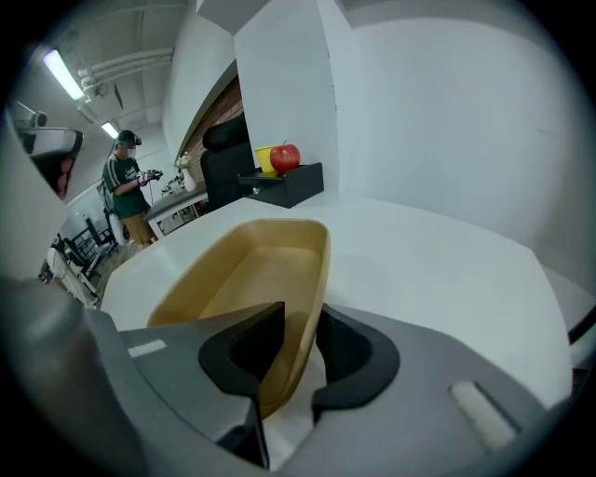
**Question:** dist the spot at [275, 274] to the spot at [226, 291]? Report lengths in m. Answer in JSON.
**Answer:** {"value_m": 0.062}

**Question:** Distance of the spot at [275, 274] from the lens? Report lengths in m. Answer in JSON.
**Answer:** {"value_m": 0.148}

**Question:** Give the range difference of the spot at [295, 180] relative to the spot at [394, 248]. Report lengths in m. Answer in JSON.
**Answer:** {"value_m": 0.127}

